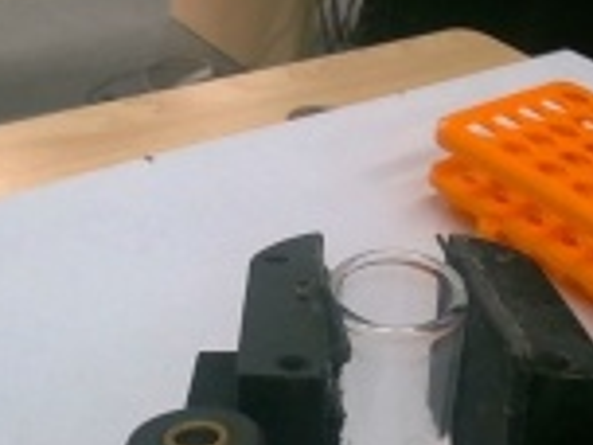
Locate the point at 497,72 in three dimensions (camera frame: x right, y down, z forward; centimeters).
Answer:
(15.0, -11.1, 64.5)

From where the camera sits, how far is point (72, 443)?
29.9 centimetres

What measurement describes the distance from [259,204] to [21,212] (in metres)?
0.12

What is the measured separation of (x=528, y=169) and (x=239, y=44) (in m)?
1.88

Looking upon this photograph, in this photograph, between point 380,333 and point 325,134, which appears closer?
point 380,333

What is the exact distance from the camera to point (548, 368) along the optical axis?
0.08 metres

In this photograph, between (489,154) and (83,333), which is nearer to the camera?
(83,333)

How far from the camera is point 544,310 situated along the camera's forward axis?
0.09 m

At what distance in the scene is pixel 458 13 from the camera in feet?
5.15

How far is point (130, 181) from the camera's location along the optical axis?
17.68 inches

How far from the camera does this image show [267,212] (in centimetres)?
44.3

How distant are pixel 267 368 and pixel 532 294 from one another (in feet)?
0.11

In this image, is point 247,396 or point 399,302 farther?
point 399,302

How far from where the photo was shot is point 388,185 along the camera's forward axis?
0.48 meters

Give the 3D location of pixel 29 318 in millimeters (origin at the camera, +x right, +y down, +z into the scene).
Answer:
(-111, 40, 350)

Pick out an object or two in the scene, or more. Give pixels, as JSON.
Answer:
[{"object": "clear glass test tube", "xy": [392, 415]}]

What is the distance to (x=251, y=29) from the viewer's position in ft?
7.11

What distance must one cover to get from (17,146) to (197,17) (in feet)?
6.36
